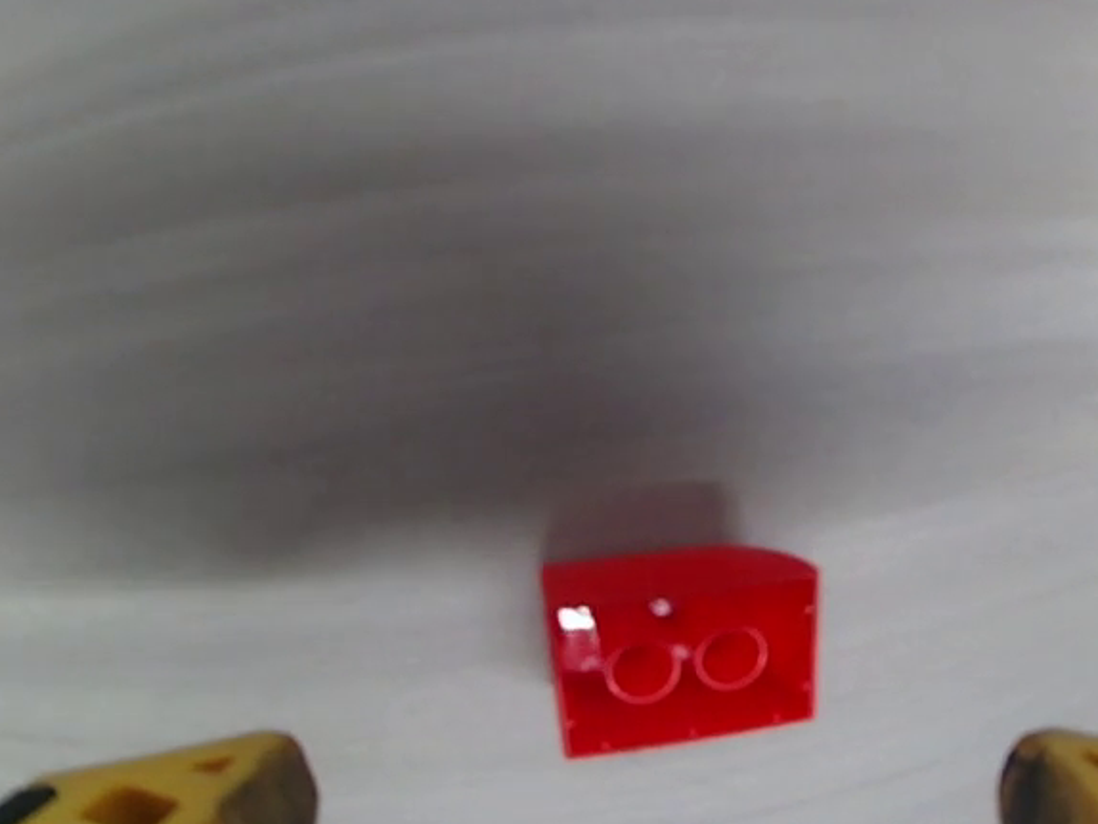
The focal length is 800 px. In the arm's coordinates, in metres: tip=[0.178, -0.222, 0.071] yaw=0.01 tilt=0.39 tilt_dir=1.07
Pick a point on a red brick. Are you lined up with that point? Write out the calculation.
Red brick: at (681, 652)
Going straight down, the gripper lands at: (605, 658)
Offset right in the image ~ 0.013 m
Offset up in the image ~ -0.001 m
Image right, in the arm's axes = (cos(yaw), sin(yaw)) = (cos(0.01), sin(0.01)) = (1.000, 0.010)
Image up, in the arm's axes = (-sin(yaw), cos(yaw)) = (-0.010, 1.000)
Move = offset right * image right + offset up * image up = 0.013 * (1.000, 0.010) + (-0.001) * (-0.010, 1.000) = (0.013, -0.001) m
Goal = tip + move = (0.178, -0.222) + (0.013, -0.001) = (0.191, -0.223) m
Length of the move = sqrt(0.013**2 + (-0.001)**2) = 0.013 m
Lined up (within 0.02 m)? 0.013 < 0.02, so yes
